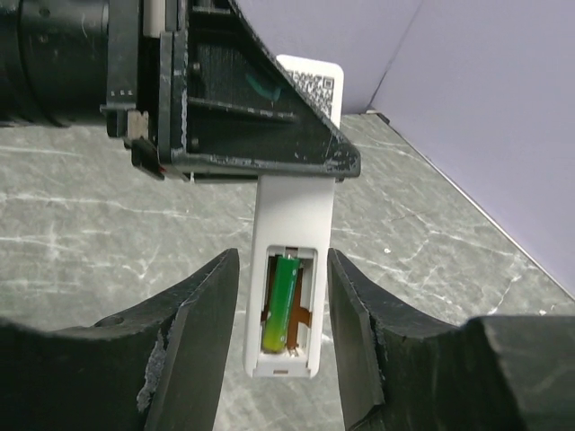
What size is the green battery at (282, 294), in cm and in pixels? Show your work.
Actual size ≈ 4.4 cm
Endpoints: (272, 351), (289, 256)
Apparent size = √((289 - 272)² + (351 - 256)²) = 97 px
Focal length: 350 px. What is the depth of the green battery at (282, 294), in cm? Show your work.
Depth = focal length · actual size / apparent size = 350 · 4.4 / 97 = 15.9 cm
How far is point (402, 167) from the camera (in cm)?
68.3
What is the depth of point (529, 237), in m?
0.628
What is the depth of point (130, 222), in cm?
39.6
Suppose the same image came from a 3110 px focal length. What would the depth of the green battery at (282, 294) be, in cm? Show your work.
Depth = focal length · actual size / apparent size = 3110 · 4.4 / 97 = 141.1 cm
